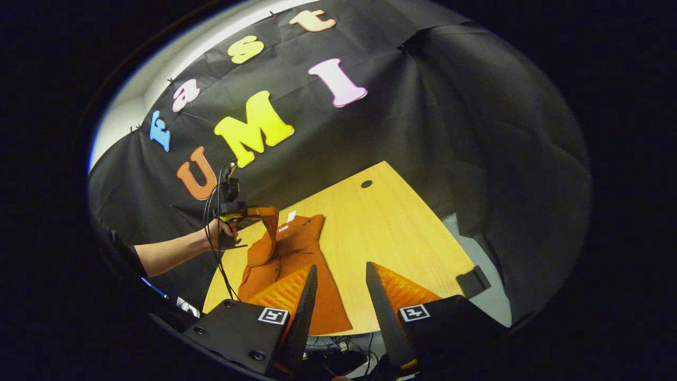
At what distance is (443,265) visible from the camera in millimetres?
285

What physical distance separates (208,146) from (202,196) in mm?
370

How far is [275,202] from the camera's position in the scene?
905 mm

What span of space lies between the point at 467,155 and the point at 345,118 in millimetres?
657

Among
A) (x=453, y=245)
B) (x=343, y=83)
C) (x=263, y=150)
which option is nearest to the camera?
(x=453, y=245)

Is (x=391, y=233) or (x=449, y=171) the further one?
(x=449, y=171)

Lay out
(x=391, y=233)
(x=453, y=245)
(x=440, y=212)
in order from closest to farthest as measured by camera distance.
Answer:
1. (x=453, y=245)
2. (x=391, y=233)
3. (x=440, y=212)

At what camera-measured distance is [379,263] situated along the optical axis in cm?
38.4

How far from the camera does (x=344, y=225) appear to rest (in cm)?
57.9

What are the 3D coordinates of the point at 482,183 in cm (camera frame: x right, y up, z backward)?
(76.3, 6.5, -67.2)

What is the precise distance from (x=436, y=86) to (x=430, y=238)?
0.790m

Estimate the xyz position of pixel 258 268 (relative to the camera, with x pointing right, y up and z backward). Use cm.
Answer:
(-31.7, -32.6, -54.9)

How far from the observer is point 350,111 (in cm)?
67.8

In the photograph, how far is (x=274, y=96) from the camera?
0.602 m

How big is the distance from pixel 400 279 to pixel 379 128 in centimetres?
76.6

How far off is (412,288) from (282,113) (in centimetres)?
80.1

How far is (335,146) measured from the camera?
0.764 m

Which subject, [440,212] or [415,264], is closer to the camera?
[415,264]

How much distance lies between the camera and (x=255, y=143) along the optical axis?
2.329ft

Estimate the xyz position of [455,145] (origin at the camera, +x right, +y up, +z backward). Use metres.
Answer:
(0.617, 0.298, -0.715)

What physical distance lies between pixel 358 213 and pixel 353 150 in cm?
36.6

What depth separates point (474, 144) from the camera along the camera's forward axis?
0.602 m

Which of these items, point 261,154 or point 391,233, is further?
point 261,154
